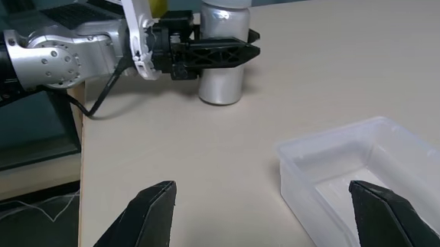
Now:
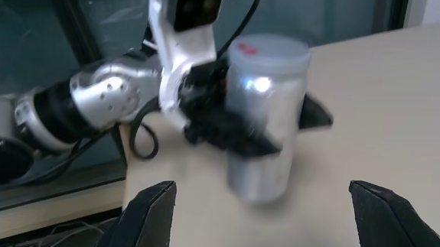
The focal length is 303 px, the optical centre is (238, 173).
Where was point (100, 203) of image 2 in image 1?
[40, 180]
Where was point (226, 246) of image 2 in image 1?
[200, 145]
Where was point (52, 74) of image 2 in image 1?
out of view
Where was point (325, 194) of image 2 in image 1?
[293, 106]
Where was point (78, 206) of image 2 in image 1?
[14, 184]
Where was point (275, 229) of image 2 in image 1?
[247, 131]
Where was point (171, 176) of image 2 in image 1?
[133, 98]
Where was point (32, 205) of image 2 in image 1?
out of view
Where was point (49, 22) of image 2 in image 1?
out of view
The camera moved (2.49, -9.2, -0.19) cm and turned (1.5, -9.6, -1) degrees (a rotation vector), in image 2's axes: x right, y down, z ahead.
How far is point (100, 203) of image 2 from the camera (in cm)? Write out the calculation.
In image 1: (40, 180)
Lens distortion: small
Without the rotation = (40, 180) rotated by (-1.5, 9.6, 1) degrees = (106, 184)
Shift in y = 184 - 203 = -19 px
Pixels from centre = 184 - 173 = 11 px
Depth = (focal length · move down - pixels from centre · move ahead) / shift = (303 · (-9.2) - 11 · (-0.19)) / (-19) = (-2787.6 - (-2.09)) / (-19) = -2785.51 / (-19) = 146.6 cm
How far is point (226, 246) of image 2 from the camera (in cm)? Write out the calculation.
In image 1: (200, 145)
Lens distortion: small
Without the rotation = (200, 145) rotated by (-1.5, 9.6, 1) degrees = (251, 153)
Shift in y = 153 - 246 = -93 px
Pixels from centre = 153 - 173 = -20 px
Depth = (focal length · move down - pixels from centre · move ahead) / shift = (303 · (-9.2) - (-20) · (-0.19)) / (-93) = (-2787.6 - 3.8) / (-93) = -2791.4 / (-93) = 30.0 cm
